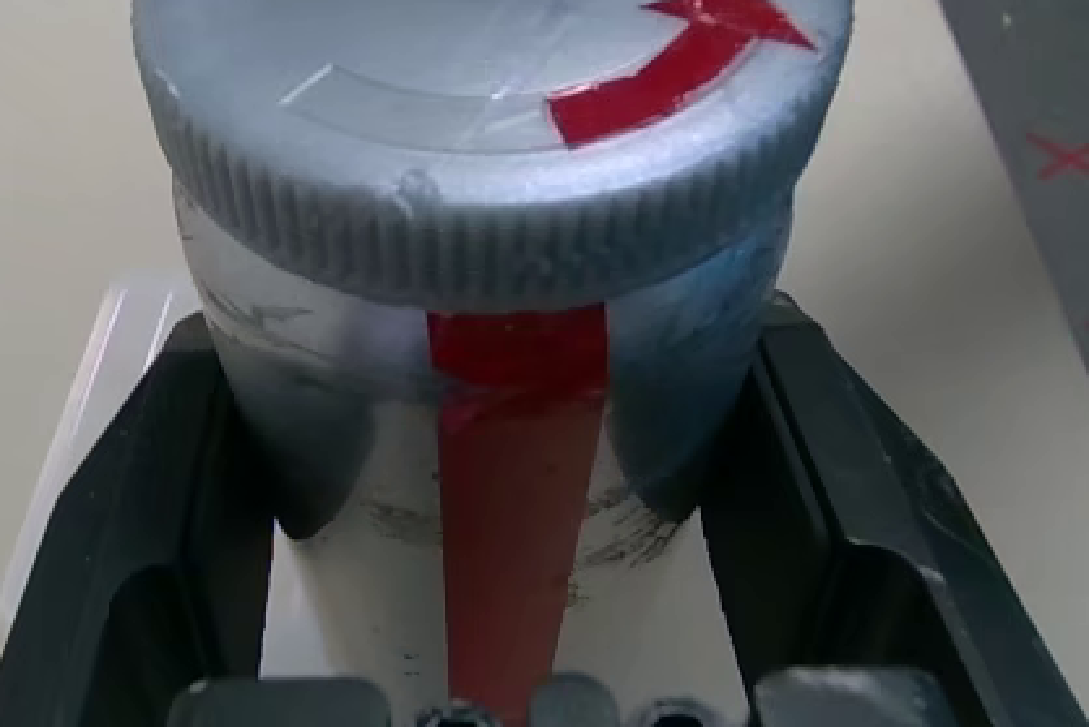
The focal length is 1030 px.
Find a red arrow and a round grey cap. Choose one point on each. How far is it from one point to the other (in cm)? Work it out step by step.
Red arrow: pixel (728, 14), depth ≈ 6.9 cm
Round grey cap: pixel (485, 48), depth ≈ 6.8 cm
Difference in the image plane ≈ 1.6 cm
Depth difference = 6.9 - 6.8 = 0.1 cm
Distance = √(difference in the image plane² + depth difference²) = √(1.6² + 0.1²) = 1.6 cm
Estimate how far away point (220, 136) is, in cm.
6.6
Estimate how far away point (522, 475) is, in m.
0.083
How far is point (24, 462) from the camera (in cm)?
28.7
